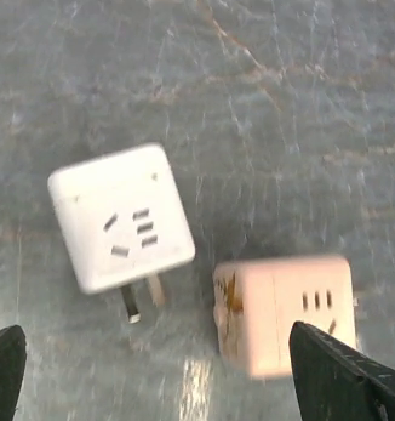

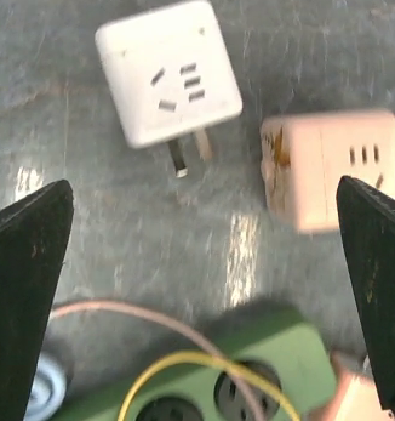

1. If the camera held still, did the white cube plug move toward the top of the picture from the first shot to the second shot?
yes
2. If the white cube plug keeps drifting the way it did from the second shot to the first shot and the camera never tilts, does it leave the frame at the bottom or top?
bottom
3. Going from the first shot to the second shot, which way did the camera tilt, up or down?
down
